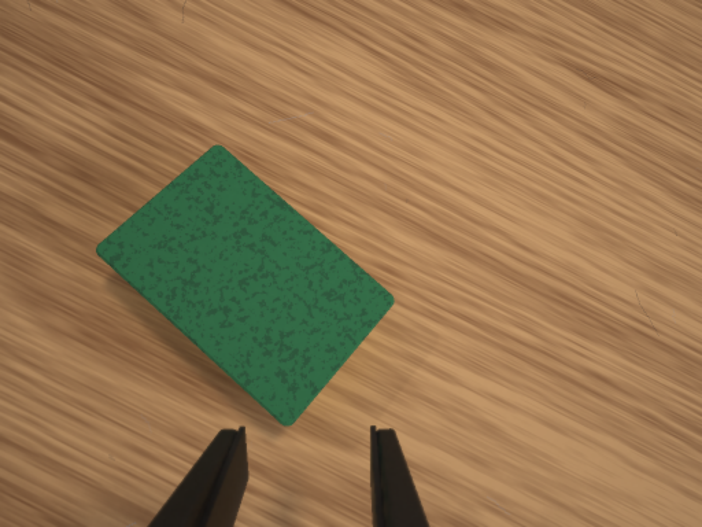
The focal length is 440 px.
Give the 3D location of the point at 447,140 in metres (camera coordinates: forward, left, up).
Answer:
(0.231, -0.050, 0.064)

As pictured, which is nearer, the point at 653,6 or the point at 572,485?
the point at 572,485

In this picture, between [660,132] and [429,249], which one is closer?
[429,249]

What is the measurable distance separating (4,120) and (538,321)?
263 mm

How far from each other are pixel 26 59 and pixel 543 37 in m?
0.272

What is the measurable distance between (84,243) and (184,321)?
7.0cm

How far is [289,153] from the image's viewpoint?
216mm

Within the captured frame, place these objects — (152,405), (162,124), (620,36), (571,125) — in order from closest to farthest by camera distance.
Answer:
1. (152,405)
2. (162,124)
3. (571,125)
4. (620,36)

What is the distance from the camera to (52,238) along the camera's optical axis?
18.9 cm

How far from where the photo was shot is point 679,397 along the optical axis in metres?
0.213

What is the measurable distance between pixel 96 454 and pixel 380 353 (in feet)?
0.391

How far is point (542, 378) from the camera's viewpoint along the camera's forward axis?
0.205 meters

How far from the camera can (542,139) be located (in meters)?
0.240

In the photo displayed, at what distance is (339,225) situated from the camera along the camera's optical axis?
0.689 feet

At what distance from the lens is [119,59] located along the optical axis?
0.216 m

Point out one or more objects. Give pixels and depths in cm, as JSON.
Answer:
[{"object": "sponge", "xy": [248, 282], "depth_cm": 16.6}]

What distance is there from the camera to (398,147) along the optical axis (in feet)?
0.740

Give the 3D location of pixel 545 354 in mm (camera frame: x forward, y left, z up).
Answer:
(208, -91, -43)
